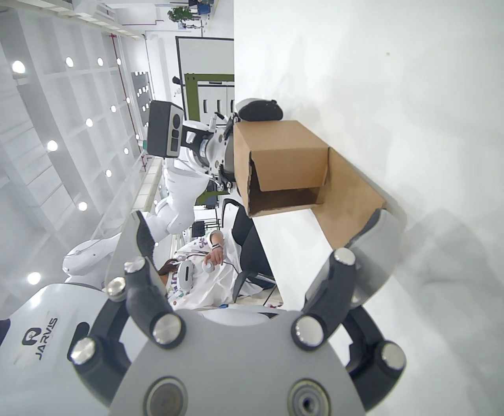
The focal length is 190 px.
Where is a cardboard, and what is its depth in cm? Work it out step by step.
Position in the image: (284, 168)
Endpoints: (272, 213), (326, 144)
Size in the image = sqrt((326 - 272)^2 + (213 - 144)^2) = 88 px
True size: about 8.4 cm
Depth = focal length * true size / size in the image = 190 * 8.4 / 88 = 18.1 cm
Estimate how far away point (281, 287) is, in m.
0.387
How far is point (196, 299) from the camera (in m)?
0.958
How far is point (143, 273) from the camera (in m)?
0.075
